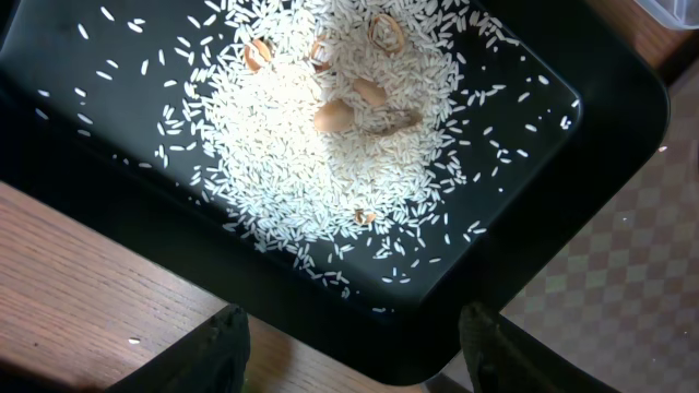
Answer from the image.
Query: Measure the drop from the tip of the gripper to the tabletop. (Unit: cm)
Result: 10.0
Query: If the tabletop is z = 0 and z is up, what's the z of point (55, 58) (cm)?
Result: 0.0
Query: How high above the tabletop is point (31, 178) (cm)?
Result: 3.4
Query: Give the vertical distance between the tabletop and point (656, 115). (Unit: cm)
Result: 3.5
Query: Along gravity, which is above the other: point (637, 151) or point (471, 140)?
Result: point (637, 151)
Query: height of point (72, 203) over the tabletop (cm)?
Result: 3.5
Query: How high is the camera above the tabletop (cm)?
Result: 17.8
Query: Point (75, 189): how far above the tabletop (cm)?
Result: 2.7
